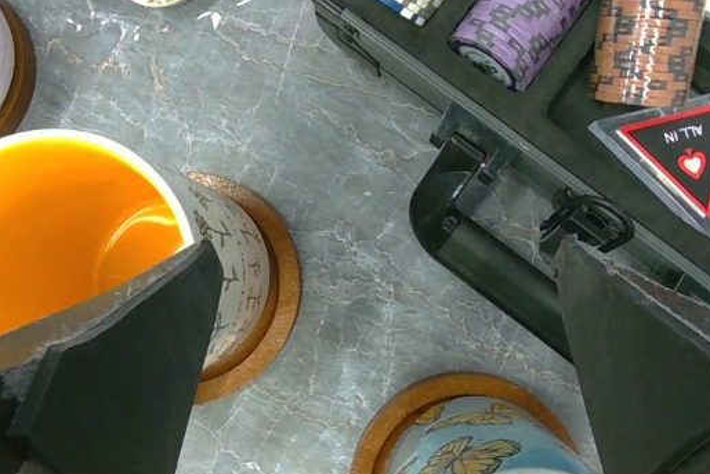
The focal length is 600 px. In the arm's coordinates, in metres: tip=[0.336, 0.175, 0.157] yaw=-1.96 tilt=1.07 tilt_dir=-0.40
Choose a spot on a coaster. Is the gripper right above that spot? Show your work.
Coaster: at (227, 375)
Spot straight below the gripper: (385, 274)
Gap right in the picture ≈ -0.074 m
Gap up in the picture ≈ -0.047 m
Picture right, in the arm's axes = (cos(yaw), sin(yaw)) = (cos(-1.96), sin(-1.96)) = (-0.379, -0.925)
Picture up, in the arm's axes = (-sin(yaw), cos(yaw)) = (0.925, -0.379)
Move = gap right × picture right + gap up × picture up = -0.074 × (-0.379, -0.925) + (-0.047) × (0.925, -0.379) = (-0.015, 0.086) m
Target = tip + move = (0.336, 0.175) + (-0.015, 0.086) = (0.321, 0.261) m
Distance to move = √((-0.015)² + 0.086²) = 0.087 m
Lined up (within 0.02 m)? 0.087 ≥ 0.02, so no
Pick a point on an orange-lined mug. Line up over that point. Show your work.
Orange-lined mug: at (53, 216)
Spot straight below the gripper: (385, 274)
Gap right in the picture ≈ -0.127 m
Gap up in the picture ≈ 0.019 m
Picture right, in the arm's axes = (cos(yaw), sin(yaw)) = (cos(-1.96), sin(-1.96)) = (-0.379, -0.925)
Picture up, in the arm's axes = (-sin(yaw), cos(yaw)) = (0.925, -0.379)
Move = gap right × picture right + gap up × picture up = -0.127 × (-0.379, -0.925) + 0.019 × (0.925, -0.379) = (0.066, 0.110) m
Target = tip + move = (0.336, 0.175) + (0.066, 0.110) = (0.402, 0.285) m
Distance to move = √(0.066² + 0.110²) = 0.128 m
Lined up before moving (within 0.02 m)? 0.128 ≥ 0.02, so no
